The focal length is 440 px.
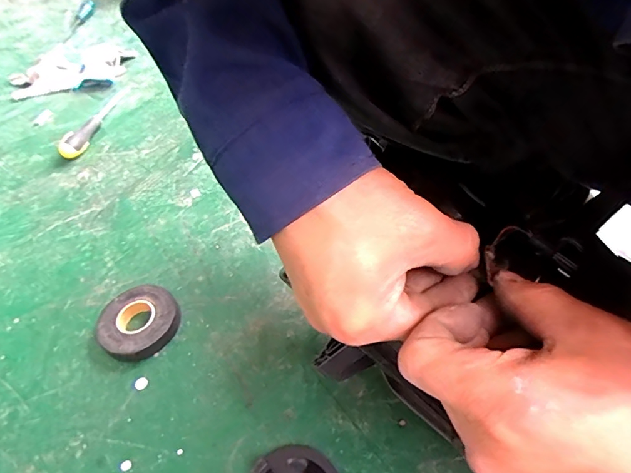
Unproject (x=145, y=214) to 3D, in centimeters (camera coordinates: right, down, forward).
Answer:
(-24.1, -3.2, 62.7)

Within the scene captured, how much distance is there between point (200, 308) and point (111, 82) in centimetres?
56.5

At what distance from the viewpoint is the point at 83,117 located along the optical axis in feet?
2.601

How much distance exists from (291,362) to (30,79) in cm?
77.4

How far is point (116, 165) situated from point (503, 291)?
65.2 cm

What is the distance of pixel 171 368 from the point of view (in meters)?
0.467

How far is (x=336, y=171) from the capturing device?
0.185 metres

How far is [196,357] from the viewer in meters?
0.478

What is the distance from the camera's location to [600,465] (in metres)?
0.139

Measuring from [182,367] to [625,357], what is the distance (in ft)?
1.354

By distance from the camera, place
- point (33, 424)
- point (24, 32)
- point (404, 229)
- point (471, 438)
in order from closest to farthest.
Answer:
point (471, 438), point (404, 229), point (33, 424), point (24, 32)

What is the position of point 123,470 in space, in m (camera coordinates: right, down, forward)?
(-0.176, 0.214, 0.405)

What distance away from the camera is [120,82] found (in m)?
0.854

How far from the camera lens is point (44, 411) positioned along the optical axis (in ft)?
1.470

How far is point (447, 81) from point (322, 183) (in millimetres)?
89

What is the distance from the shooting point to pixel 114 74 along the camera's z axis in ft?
2.799

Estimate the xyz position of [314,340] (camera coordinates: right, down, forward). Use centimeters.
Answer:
(-0.1, 11.3, 48.2)

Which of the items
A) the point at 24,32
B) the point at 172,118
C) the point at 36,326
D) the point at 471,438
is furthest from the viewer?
the point at 24,32

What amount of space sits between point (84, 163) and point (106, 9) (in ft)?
1.901

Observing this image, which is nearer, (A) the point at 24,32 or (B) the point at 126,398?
(B) the point at 126,398

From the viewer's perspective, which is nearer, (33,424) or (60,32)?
(33,424)

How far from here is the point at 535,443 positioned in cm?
14.6

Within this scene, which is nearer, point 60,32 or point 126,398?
point 126,398
